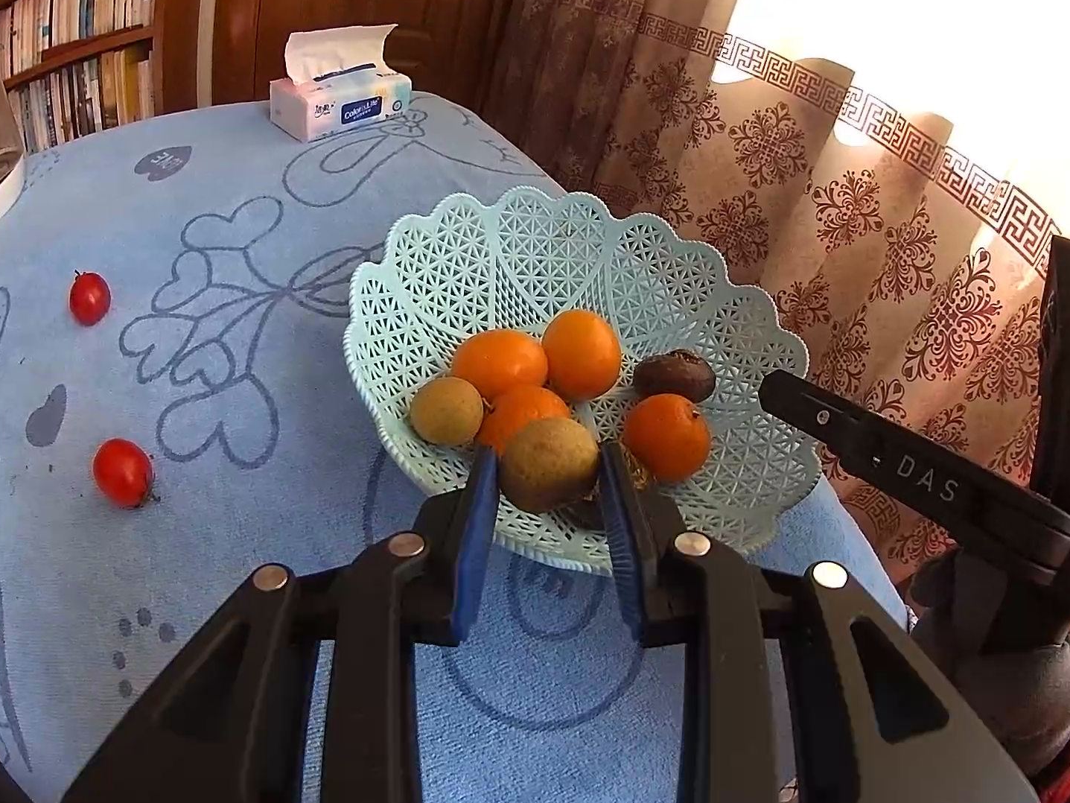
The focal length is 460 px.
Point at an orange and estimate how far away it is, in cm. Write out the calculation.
Location: (581, 352)
Opposite edges: (575, 309), (589, 401)
Apparent span = √((589 − 575)² + (401 − 309)²) = 93 px
Physical span ≈ 4.3 cm
Depth = focal length × physical span ÷ apparent span = 460 × 4.3 ÷ 93 = 21.3 cm
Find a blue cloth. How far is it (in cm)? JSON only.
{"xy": [203, 459], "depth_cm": 14.6}
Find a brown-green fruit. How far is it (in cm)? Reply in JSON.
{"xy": [549, 464], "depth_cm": 11.3}
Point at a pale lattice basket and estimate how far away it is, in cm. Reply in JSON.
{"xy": [553, 252], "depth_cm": 26.8}
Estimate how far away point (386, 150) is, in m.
0.366
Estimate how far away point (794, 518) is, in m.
0.194
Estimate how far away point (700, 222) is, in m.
0.712
